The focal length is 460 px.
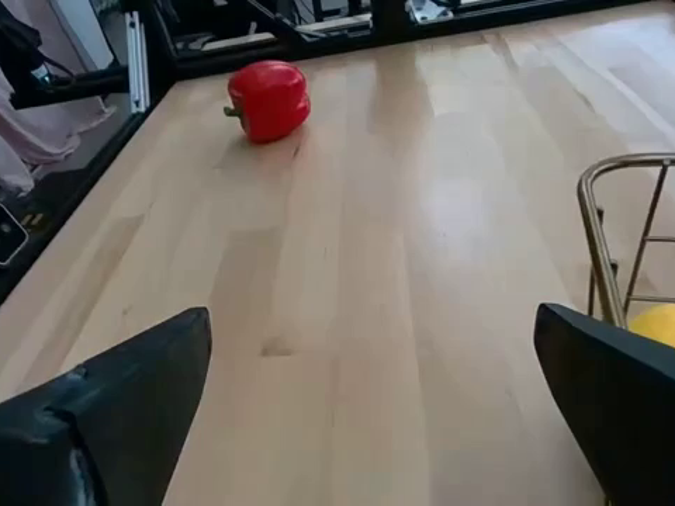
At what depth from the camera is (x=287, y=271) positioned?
13.44 inches

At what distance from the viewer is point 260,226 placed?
0.389 meters

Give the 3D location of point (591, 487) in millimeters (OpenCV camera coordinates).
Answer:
(46, 42, 83)

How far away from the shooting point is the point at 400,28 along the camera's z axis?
0.696 meters

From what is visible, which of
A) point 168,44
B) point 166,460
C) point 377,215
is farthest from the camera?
point 168,44

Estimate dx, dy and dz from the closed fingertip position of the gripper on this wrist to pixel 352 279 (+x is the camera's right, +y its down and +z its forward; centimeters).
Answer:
(0.2, -0.1, 21.4)

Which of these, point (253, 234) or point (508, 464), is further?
point (253, 234)

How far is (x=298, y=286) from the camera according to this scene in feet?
1.074

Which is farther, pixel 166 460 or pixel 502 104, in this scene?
pixel 502 104

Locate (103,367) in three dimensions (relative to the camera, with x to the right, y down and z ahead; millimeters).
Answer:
(-37, 18, 71)

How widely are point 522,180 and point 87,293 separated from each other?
0.364m

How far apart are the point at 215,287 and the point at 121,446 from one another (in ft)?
0.921

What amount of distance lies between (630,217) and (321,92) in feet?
1.331

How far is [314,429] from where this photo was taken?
24.3 cm

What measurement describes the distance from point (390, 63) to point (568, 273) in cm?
45.2

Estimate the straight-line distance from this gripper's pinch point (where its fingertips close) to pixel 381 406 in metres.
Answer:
0.153

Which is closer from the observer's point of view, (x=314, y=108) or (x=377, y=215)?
(x=377, y=215)

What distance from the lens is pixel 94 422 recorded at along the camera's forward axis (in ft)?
0.195

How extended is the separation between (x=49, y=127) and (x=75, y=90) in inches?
107.18

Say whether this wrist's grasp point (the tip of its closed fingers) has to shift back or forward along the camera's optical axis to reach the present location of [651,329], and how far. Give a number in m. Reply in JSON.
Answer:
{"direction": "forward", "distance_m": 0.060}

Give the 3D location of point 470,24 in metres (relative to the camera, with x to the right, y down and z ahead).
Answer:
(0.199, -0.343, 0.688)

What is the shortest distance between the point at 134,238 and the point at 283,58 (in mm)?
449

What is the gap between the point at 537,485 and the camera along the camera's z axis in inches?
8.09

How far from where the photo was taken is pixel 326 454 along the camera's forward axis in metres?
0.231

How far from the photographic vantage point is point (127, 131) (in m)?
0.614

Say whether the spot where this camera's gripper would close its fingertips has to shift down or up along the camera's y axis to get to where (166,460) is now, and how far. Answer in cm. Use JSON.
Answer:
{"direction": "down", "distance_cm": 1.9}

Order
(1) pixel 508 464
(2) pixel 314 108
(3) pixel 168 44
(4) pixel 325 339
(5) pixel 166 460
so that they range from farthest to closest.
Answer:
(3) pixel 168 44, (2) pixel 314 108, (4) pixel 325 339, (1) pixel 508 464, (5) pixel 166 460
